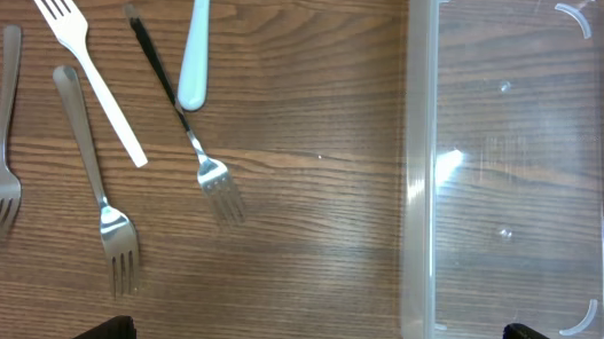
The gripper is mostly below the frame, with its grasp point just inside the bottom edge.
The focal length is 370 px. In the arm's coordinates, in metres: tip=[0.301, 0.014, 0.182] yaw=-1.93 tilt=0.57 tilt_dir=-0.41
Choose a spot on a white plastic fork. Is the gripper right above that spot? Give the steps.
White plastic fork: pixel (68, 36)
Going straight down, the gripper lands at: (310, 277)
Error right in the image ≈ -0.197 m
Error up in the image ≈ 0.191 m
Image right, in the arm's axes = (cos(yaw), sin(yaw)) = (cos(-1.93), sin(-1.93)) = (-0.352, -0.936)
Image up, in the arm's axes = (-sin(yaw), cos(yaw)) = (0.936, -0.352)
Move = error right · image right + error up · image up = -0.197 · (-0.352, -0.936) + 0.191 · (0.936, -0.352) = (0.248, 0.117) m
New position = tip + move = (0.301, 0.014) + (0.248, 0.117) = (0.549, 0.131) m
Distance to move = √(0.248² + 0.117²) = 0.274 m
Lined up (within 0.02 m)? 0.274 ≥ 0.02, so no
